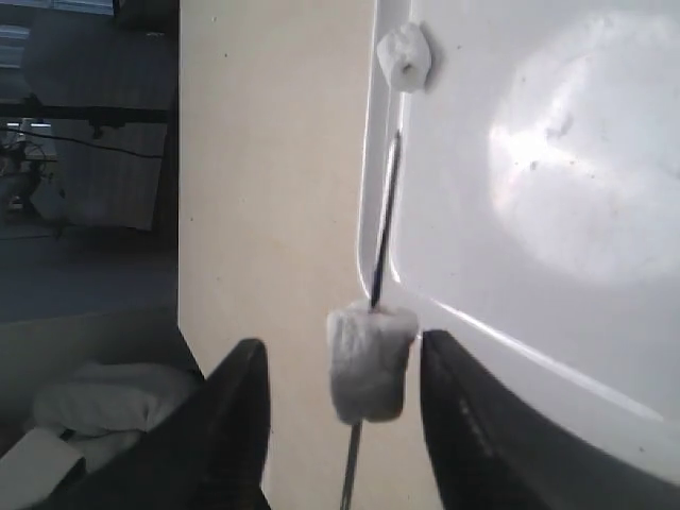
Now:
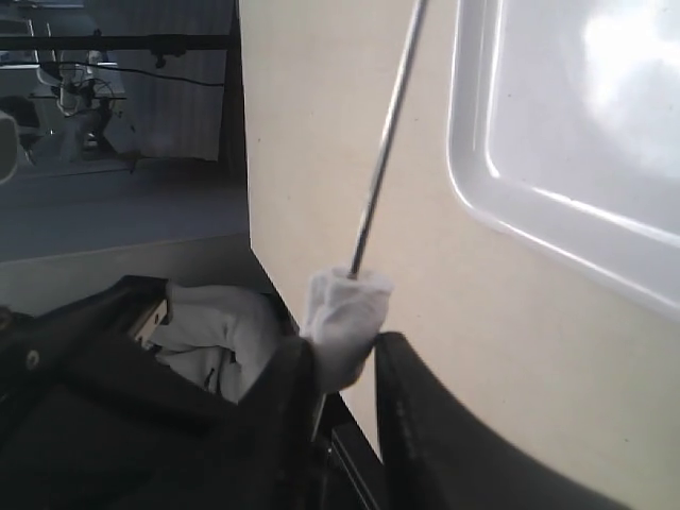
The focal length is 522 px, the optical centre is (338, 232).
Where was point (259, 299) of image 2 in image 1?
[185, 377]
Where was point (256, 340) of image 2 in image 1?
hidden
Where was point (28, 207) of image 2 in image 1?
out of view
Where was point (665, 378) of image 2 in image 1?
hidden
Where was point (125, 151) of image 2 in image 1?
[52, 217]
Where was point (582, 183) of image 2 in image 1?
[464, 296]
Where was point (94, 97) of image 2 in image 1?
[24, 159]
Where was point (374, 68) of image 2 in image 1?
[298, 170]
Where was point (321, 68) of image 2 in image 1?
[252, 162]
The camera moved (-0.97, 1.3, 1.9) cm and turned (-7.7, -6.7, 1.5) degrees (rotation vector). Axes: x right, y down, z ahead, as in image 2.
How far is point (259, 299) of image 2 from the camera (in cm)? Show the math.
In image 1: (185, 377)
Lens distortion: small
Without the rotation = (185, 377) rotated by (7.7, 6.7, -1.5) degrees = (255, 304)
Disparity in y = 304 - 299 = 5 px, too small to triangulate
Depth ≈ 122.2 cm
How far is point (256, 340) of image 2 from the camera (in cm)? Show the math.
In image 1: hidden, so can't triangulate
Depth ≈ 113.7 cm
